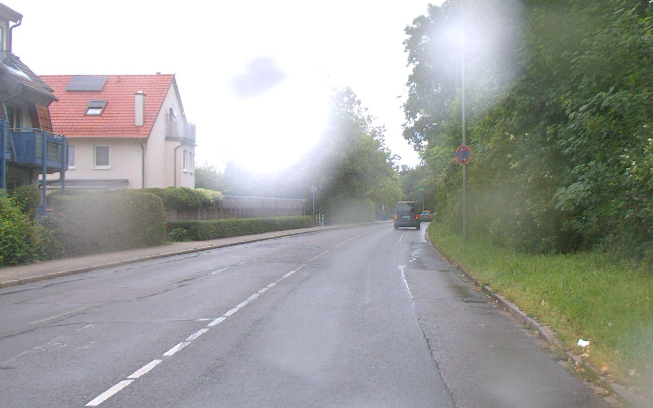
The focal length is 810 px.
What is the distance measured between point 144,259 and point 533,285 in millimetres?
15037

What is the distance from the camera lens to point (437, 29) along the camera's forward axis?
1924 inches

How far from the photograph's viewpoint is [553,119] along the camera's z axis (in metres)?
18.3

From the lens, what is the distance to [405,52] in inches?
2125

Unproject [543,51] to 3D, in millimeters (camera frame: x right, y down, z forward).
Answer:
(4422, -2971, 16274)

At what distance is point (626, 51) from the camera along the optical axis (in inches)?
533

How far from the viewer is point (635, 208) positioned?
14560mm

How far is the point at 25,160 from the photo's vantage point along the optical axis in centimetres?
2993

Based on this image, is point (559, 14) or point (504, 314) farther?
point (559, 14)

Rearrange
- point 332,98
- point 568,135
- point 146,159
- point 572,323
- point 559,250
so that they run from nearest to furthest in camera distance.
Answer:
1. point 572,323
2. point 568,135
3. point 559,250
4. point 146,159
5. point 332,98

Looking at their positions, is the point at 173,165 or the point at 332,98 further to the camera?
the point at 332,98

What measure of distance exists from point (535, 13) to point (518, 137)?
2952mm

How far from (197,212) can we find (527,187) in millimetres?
24403

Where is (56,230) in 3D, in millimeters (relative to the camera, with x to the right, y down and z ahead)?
(-7917, 752, 24680)

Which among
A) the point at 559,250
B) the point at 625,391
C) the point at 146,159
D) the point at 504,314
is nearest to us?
the point at 625,391

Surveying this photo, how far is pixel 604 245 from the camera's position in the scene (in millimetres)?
16807

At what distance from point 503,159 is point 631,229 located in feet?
19.0

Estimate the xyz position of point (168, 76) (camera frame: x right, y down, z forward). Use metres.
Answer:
(-10.43, -8.03, 54.92)

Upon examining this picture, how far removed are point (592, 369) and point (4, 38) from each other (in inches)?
1177

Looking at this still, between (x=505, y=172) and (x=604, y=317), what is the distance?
1281cm

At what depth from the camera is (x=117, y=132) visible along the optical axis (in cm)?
4979

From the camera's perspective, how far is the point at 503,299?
12930 millimetres

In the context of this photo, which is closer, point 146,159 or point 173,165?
point 146,159
